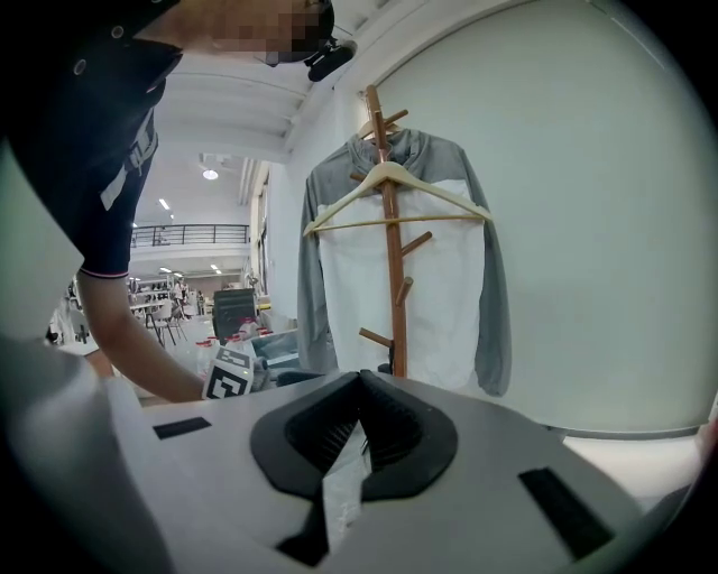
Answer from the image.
how far apart the spot at pixel (305, 321) and the grey-and-white jacket at (449, 304)
I need it in centimetres. Return JSON.
=> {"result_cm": 37.3}
i need the depth for the spot at pixel (295, 193)
I need it in centimetres. Return JSON.
=> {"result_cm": 154.1}
Work out how far the grey-and-white jacket at (449, 304) is from the camera's viewpoint. I need it in centimetres. Return JSON.
=> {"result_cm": 35.9}
How much further away from here is the spot at pixel (237, 232) than the spot at pixel (324, 250)? I need it in centimetres. Return JSON.
=> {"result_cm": 486.6}
